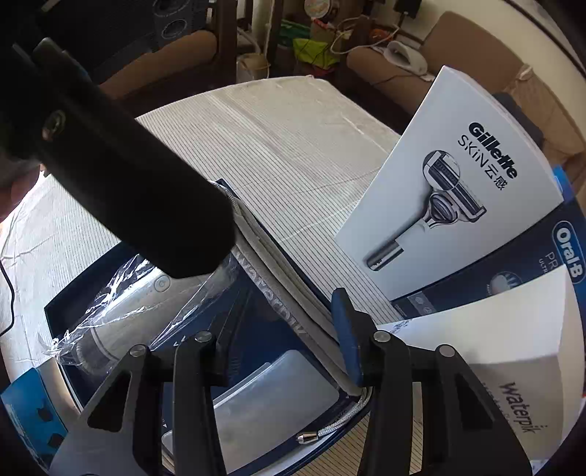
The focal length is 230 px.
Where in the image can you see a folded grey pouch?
(278, 271)

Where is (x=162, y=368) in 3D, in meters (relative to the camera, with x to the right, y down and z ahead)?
(-0.044, 0.045, 0.060)

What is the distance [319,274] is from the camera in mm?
228

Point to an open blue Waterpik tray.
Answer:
(62, 311)

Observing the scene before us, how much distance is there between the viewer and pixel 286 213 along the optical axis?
0.253 m

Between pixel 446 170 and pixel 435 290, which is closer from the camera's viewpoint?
pixel 446 170

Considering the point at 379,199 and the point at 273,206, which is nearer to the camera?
the point at 379,199

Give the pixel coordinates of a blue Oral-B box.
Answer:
(564, 249)

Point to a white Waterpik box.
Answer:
(513,366)

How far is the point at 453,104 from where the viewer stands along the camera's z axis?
0.080 meters

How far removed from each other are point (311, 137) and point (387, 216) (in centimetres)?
21.0

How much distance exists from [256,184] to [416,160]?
0.186 metres

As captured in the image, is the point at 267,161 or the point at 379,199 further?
the point at 267,161

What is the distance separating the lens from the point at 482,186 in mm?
96

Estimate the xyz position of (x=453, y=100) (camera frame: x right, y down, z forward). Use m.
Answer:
(0.085, -0.072, 0.079)

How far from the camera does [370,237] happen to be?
0.648 feet

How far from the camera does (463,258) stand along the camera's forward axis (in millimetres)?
135

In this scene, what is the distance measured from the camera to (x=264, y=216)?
24.5cm

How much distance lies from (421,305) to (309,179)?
0.653ft

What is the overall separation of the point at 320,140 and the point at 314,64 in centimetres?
112.9

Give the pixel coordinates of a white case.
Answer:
(271,395)

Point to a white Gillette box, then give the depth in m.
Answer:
(454, 209), 0.120 m

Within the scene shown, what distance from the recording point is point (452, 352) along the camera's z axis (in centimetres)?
5.9
